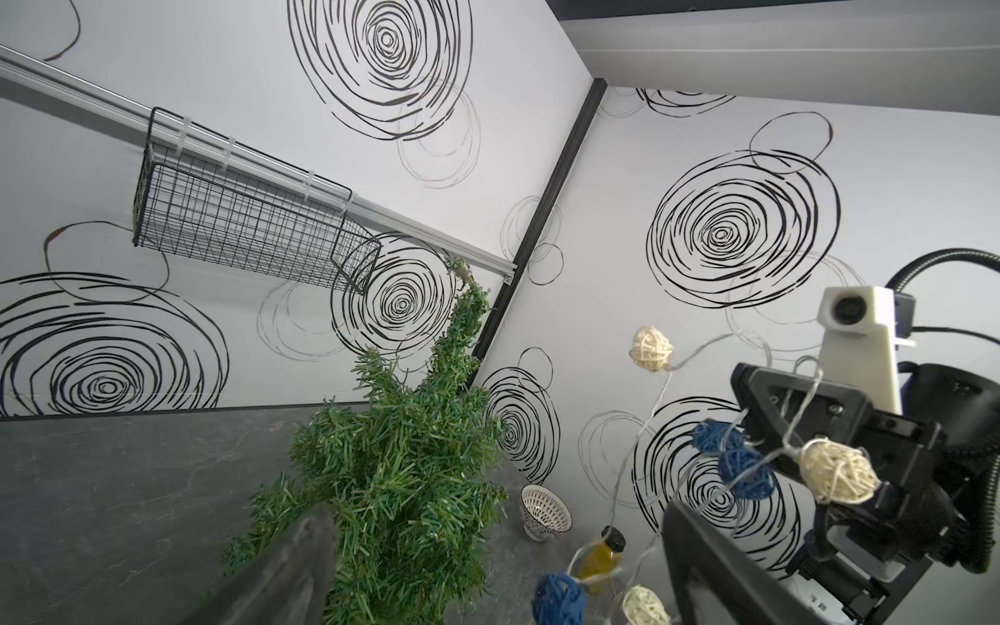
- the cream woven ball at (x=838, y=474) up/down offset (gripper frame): down: 7.9 centimetres
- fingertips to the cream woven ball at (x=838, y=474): 22.7 centimetres
